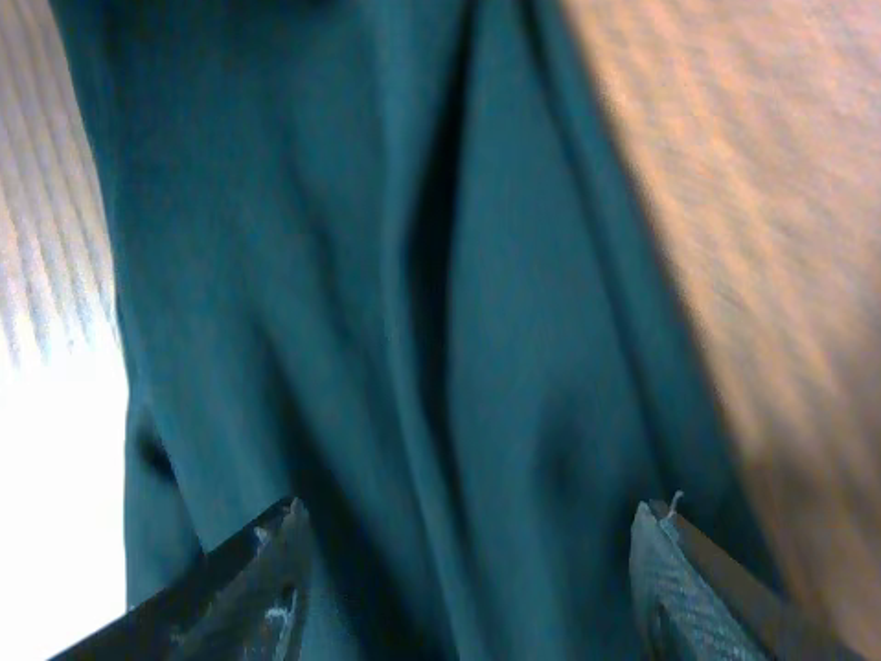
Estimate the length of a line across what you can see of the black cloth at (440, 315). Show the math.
Actual span ~ 16.4 cm
Endpoints: (126, 356), (665, 286)
Span in pixels = sqrt((665 - 126)**2 + (356 - 286)**2) = 544 px
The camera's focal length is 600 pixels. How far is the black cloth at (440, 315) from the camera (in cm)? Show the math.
Depth = focal length * actual span / span in pixels = 600 * 16.4 / 544 = 18.1 cm
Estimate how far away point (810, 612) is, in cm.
15.8
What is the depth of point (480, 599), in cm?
16.1
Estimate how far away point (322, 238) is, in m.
0.181
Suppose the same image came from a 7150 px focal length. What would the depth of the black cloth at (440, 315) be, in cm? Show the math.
Depth = focal length * actual span / span in pixels = 7150 * 16.4 / 544 = 215.6 cm
